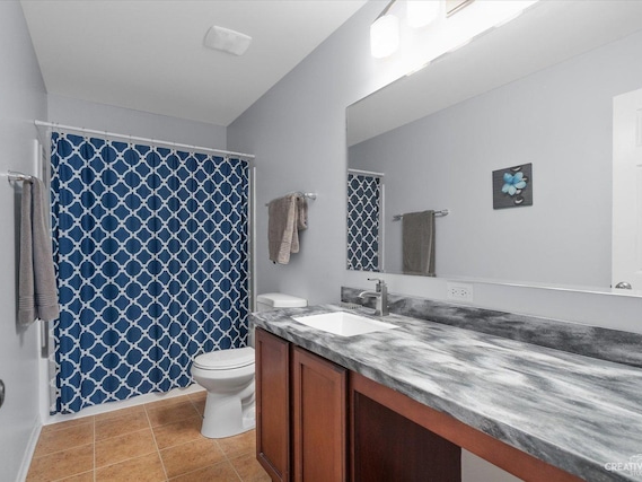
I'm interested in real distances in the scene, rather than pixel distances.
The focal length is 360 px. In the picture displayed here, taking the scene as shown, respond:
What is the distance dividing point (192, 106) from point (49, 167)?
125cm

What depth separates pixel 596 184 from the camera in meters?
1.03

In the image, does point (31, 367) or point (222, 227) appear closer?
point (31, 367)

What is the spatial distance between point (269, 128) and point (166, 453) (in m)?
2.37

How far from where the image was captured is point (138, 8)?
6.45 feet

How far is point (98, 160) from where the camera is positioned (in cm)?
259

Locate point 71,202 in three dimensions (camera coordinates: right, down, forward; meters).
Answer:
(-1.72, -0.27, 2.50)

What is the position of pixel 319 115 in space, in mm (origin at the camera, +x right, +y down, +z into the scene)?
(-5, -803, 2286)

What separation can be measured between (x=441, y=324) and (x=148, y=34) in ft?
7.72

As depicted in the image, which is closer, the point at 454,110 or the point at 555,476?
the point at 555,476

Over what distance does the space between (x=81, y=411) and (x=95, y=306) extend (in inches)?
29.9

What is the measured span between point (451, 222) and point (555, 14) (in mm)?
769

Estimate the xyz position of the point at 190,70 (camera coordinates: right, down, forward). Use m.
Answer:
(-0.96, -1.25, 2.64)

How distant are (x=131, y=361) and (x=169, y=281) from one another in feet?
2.09

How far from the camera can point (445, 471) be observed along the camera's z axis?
4.45ft

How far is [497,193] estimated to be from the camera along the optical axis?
1.31 m

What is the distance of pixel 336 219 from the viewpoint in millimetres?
2127

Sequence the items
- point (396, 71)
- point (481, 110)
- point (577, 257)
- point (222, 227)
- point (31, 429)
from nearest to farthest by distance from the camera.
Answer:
1. point (577, 257)
2. point (481, 110)
3. point (396, 71)
4. point (31, 429)
5. point (222, 227)

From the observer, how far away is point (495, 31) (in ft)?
4.21

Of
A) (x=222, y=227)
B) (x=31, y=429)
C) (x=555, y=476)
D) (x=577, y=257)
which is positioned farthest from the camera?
(x=222, y=227)

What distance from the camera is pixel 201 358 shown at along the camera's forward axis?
2.29m

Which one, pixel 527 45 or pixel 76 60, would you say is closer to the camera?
pixel 527 45

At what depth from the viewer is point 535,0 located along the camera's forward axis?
3.82 feet
